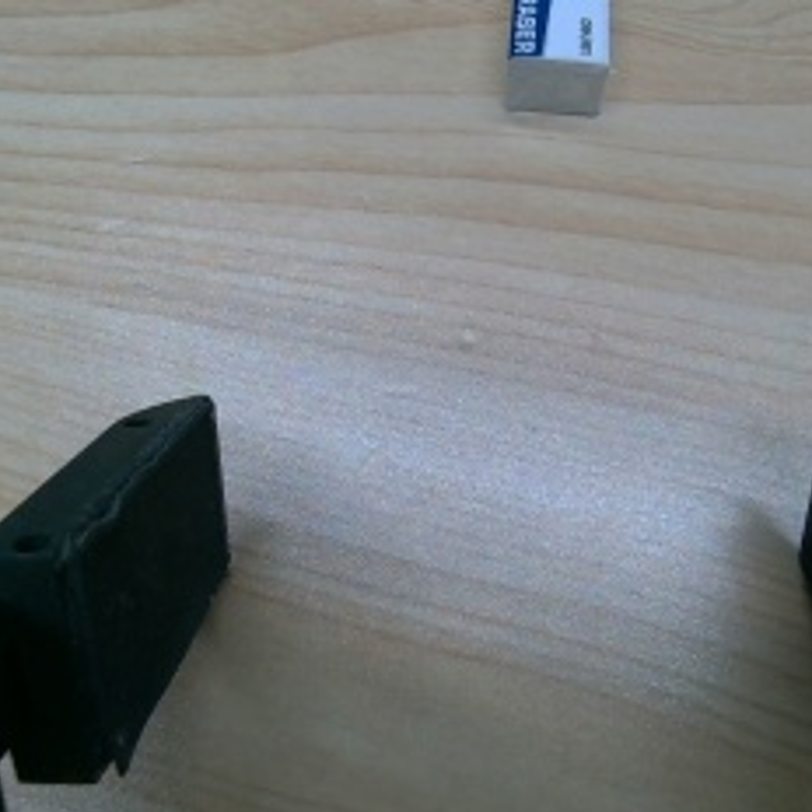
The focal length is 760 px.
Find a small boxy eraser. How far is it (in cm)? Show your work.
Pixel: (558, 85)
Opposite edges: (509, 57), (607, 57)
Apparent span = 607 − 509 = 98 px
Actual span ≈ 1.7 cm
Depth = focal length × actual span / apparent span = 760 × 1.7 / 98 = 13.2 cm
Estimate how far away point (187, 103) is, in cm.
14.2
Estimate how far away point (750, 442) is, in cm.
11.0
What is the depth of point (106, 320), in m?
0.119
